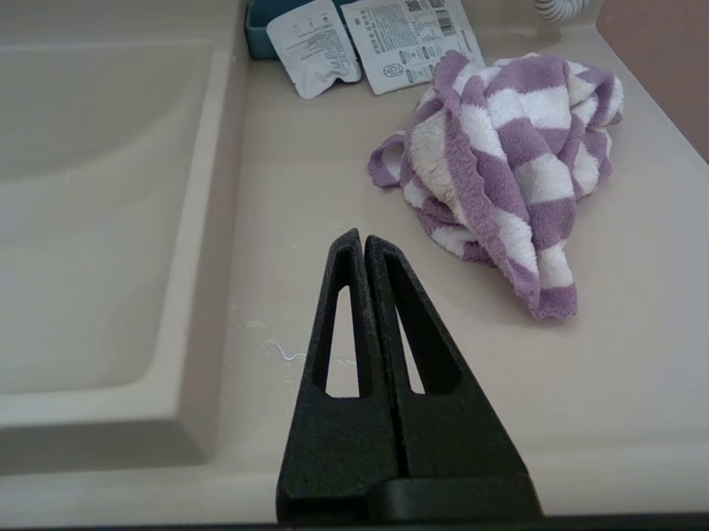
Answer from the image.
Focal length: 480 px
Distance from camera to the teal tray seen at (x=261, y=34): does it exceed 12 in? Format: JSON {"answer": true}
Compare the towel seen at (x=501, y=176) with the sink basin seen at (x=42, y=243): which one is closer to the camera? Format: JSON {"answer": "towel"}
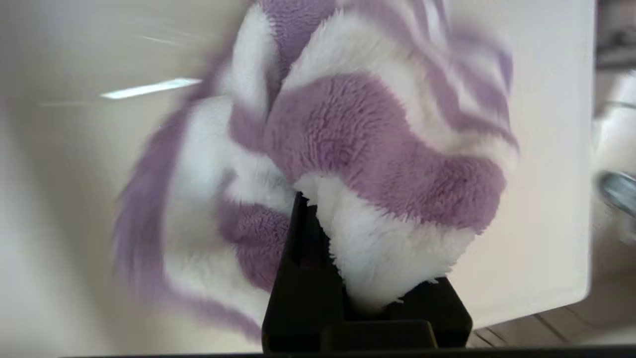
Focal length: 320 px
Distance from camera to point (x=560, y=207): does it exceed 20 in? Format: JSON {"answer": false}
